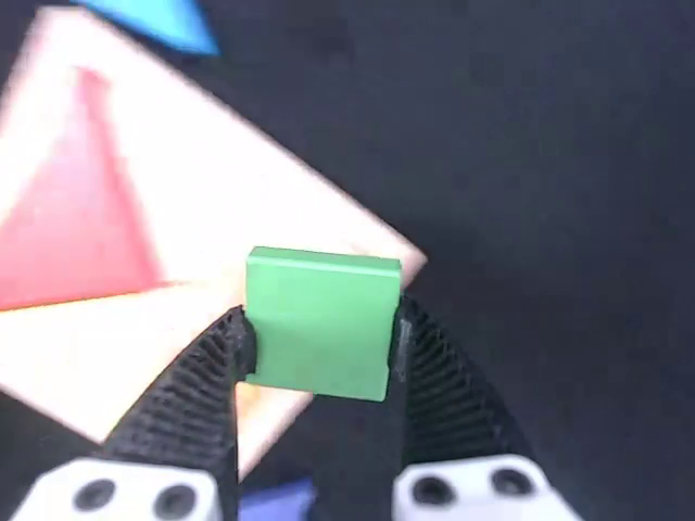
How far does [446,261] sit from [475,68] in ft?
0.209

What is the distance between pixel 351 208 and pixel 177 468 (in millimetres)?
98

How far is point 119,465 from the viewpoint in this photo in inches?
3.12

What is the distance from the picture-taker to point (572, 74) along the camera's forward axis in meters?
0.158

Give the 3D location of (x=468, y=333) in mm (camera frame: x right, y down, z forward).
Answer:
(47, 30, 182)

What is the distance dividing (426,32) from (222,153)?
7.3 centimetres

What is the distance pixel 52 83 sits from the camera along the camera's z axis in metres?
0.151

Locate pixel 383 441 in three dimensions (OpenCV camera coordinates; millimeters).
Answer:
(17, 73, 192)

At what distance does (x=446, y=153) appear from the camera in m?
0.163

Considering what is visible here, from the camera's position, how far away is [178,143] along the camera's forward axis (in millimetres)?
152

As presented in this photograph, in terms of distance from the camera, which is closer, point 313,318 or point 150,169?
point 313,318

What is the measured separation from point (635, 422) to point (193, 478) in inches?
7.28

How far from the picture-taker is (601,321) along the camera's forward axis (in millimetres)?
182

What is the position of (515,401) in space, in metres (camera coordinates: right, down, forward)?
(0.067, 0.057, 0.190)

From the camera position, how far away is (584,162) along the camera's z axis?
166 millimetres

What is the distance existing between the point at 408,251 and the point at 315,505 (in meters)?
0.112

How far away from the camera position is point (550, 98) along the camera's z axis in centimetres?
16.0

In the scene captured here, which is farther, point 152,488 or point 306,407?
point 306,407

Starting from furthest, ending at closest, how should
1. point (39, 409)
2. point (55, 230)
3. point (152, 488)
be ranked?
point (39, 409) > point (55, 230) > point (152, 488)

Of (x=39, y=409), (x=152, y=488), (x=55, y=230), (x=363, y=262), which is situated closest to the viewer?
(x=152, y=488)

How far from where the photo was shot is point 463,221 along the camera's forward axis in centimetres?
17.0

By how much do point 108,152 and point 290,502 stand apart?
5.60 inches

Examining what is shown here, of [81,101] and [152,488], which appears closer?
[152,488]
